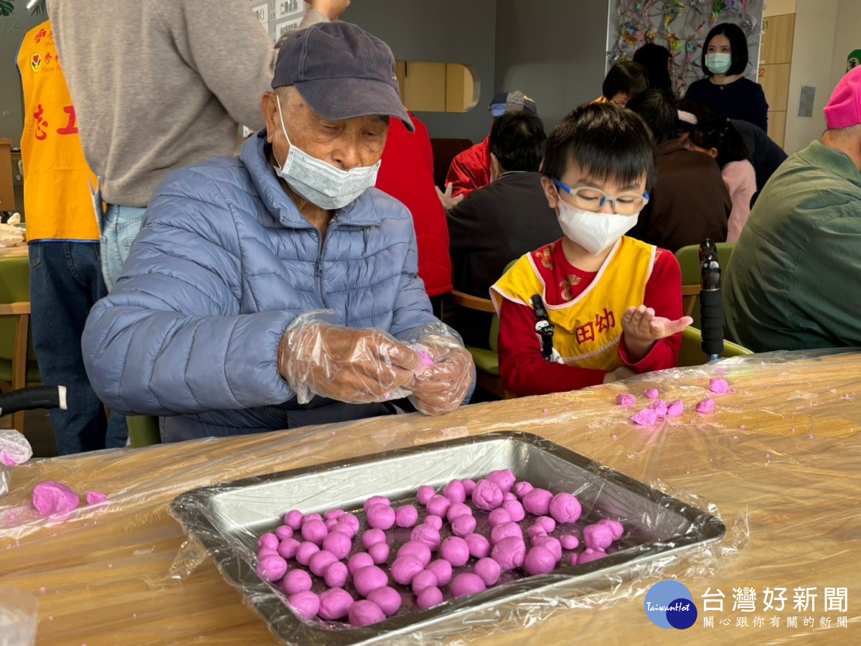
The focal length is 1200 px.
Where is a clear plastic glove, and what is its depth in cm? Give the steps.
Position in the image: (345, 362)
Edge pixels: (278, 352), (419, 370)
Apparent size = √((419 − 278)² + (370 − 352)²) = 142 px
True size ≈ 18.4 cm
Depth = focal length × true size / apparent size = 1200 × 18.4 / 142 = 155.5 cm
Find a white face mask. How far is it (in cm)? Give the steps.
Position in the image: (323, 176)
Edge pixels: (275, 159), (361, 194)
Apparent size = √((361 − 275)² + (194 − 159)²) = 93 px
True size ≈ 13.6 cm
Depth = focal length × true size / apparent size = 1200 × 13.6 / 93 = 175.5 cm
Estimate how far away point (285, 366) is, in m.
1.535
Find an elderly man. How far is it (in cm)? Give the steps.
Position in the image: (280, 270)
Edge pixels: (197, 436), (387, 47)
Apparent size = √((387 − 197)² + (436 − 47)²) = 433 px
True size ≈ 62.5 cm
Depth = focal length × true size / apparent size = 1200 × 62.5 / 433 = 173.2 cm
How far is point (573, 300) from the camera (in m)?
2.151
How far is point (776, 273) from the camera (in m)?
2.264
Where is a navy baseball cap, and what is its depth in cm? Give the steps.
Position in the image: (341, 72)
Edge pixels: (280, 46), (415, 128)
Apparent size = √((415 − 280)² + (128 − 46)²) = 158 px
True size ≈ 22.3 cm
Depth = focal length × true size / apparent size = 1200 × 22.3 / 158 = 169.4 cm
